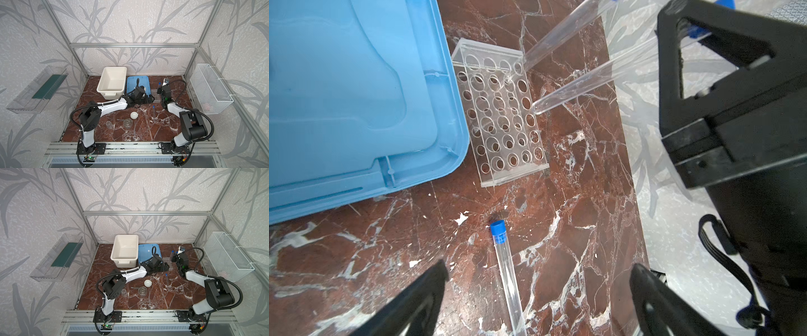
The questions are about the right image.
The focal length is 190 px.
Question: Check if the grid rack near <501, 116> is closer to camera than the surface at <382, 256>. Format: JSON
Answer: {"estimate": false}

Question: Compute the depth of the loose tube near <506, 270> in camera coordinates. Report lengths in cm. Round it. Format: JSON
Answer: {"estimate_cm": 21}

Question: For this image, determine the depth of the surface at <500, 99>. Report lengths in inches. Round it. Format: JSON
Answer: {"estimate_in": 9}

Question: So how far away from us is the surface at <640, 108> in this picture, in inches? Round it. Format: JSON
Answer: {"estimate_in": 19}

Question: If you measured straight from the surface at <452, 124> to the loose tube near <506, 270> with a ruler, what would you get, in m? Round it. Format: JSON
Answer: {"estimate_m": 0.16}

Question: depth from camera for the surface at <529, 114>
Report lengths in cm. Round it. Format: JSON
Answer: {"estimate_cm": 27}

